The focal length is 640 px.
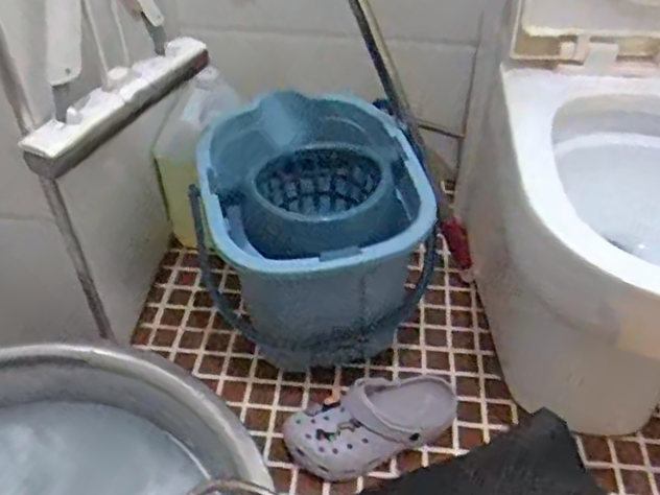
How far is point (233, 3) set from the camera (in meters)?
1.11

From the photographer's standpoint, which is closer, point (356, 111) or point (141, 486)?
point (141, 486)

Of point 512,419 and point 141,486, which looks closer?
point 141,486

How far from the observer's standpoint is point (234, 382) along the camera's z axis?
0.97m

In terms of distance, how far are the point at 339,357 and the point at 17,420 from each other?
45.1 centimetres

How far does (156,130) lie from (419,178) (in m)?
0.44

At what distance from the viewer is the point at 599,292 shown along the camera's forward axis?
623 mm

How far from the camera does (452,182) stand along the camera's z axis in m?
1.30

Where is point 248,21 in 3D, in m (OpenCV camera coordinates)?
(-0.145, -0.400, 1.130)

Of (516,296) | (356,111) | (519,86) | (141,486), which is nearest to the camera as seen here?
(141,486)

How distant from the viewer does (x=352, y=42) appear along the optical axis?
3.423 feet

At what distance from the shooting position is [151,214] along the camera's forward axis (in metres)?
1.08

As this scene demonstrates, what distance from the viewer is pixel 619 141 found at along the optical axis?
2.871ft

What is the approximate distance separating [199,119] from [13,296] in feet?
1.27

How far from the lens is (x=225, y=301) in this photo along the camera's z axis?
1.05 meters

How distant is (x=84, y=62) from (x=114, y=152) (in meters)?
0.36

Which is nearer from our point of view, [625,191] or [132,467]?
[132,467]

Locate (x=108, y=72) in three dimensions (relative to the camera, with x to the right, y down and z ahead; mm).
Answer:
(-247, -195, 710)

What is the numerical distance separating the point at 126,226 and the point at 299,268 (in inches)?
17.35

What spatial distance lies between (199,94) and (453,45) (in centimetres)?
43.4

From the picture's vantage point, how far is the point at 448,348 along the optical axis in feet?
3.35

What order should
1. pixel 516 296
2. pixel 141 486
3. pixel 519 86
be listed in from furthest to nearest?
pixel 516 296 → pixel 519 86 → pixel 141 486

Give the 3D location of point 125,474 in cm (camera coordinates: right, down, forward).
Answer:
(-24.9, 27.7, 77.9)
